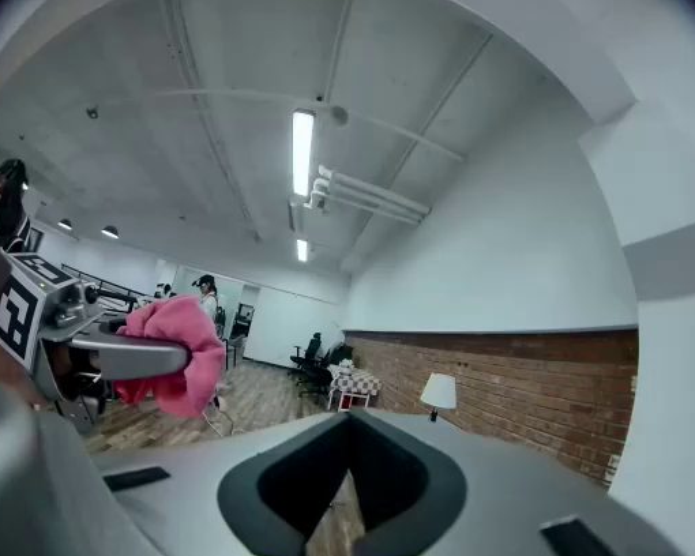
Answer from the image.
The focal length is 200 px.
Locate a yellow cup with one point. I can't see the yellow cup here.
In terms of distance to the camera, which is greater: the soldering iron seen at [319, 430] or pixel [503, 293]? I can't tell, because I don't see any soldering iron.
